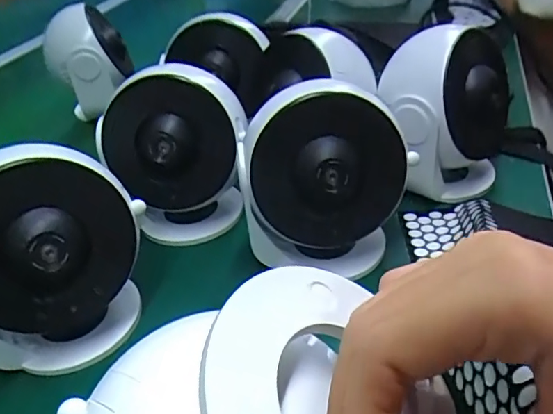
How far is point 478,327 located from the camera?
0.372 ft

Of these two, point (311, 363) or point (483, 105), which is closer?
point (311, 363)

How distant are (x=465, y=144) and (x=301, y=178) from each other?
7.71 inches

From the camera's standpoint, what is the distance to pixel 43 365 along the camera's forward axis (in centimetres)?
31.0

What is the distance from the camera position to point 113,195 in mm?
301

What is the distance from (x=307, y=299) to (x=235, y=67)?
35.4 cm

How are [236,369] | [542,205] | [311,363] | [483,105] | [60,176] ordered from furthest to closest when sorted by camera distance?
[542,205] > [483,105] > [60,176] > [311,363] > [236,369]

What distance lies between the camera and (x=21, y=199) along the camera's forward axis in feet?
0.920

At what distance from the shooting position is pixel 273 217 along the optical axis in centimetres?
32.6

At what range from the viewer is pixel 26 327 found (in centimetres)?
28.5

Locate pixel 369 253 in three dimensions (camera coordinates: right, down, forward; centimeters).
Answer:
(6.5, 3.3, 36.2)

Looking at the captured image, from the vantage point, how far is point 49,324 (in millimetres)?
292

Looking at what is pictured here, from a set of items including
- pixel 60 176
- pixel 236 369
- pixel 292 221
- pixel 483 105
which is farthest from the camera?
pixel 483 105

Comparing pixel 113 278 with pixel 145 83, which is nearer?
pixel 113 278

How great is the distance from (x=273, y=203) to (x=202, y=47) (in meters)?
0.220

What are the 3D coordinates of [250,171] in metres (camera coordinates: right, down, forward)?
(-0.016, -0.022, 0.316)

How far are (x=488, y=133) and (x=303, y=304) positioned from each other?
0.335 m

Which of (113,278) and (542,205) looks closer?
(113,278)

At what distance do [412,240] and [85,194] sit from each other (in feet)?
0.743

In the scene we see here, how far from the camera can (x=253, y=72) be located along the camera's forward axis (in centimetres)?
47.7

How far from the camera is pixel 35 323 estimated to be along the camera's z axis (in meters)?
0.288

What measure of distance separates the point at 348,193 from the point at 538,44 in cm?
55.5

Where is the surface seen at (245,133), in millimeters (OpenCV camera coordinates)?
(-22, -52, 370)
